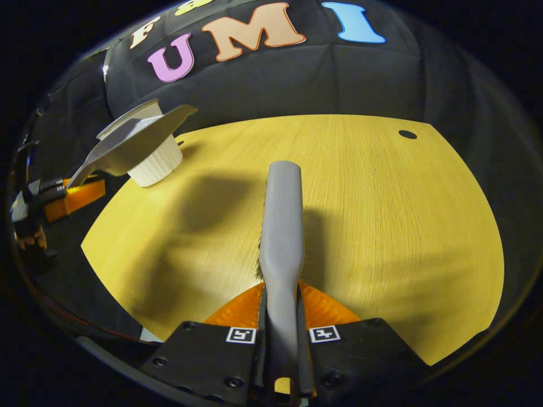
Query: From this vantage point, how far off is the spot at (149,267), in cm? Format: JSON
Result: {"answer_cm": 21.7}
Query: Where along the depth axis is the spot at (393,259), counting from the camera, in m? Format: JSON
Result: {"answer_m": 0.157}
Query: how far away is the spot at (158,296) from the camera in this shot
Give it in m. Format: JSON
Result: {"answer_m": 0.180}
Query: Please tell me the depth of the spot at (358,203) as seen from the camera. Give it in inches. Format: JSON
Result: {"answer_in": 8.7}
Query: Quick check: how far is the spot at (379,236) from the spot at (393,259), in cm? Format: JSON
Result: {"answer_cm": 3.6}
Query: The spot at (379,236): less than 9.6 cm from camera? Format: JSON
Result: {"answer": false}
